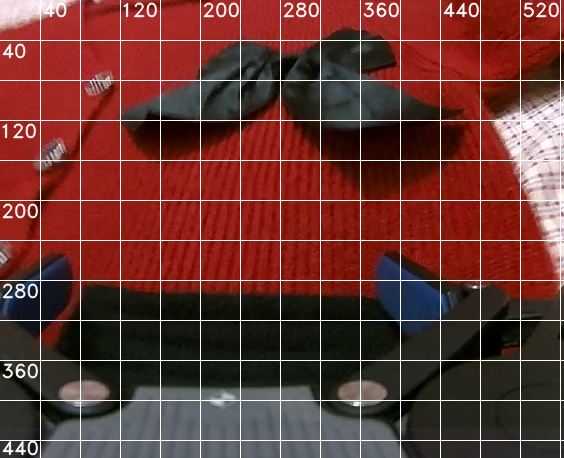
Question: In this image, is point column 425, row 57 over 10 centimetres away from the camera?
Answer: Yes.

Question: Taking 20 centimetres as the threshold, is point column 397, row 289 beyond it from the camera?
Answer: No.

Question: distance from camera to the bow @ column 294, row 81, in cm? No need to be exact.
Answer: Approximately 24 centimetres.

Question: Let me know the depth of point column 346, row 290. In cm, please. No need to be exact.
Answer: Approximately 16 centimetres.

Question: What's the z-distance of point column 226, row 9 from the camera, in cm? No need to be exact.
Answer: Approximately 33 centimetres.

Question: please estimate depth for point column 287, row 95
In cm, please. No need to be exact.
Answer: Approximately 23 centimetres.

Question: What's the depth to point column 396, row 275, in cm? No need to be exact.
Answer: Approximately 12 centimetres.

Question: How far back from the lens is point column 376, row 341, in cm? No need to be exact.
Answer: Approximately 12 centimetres.

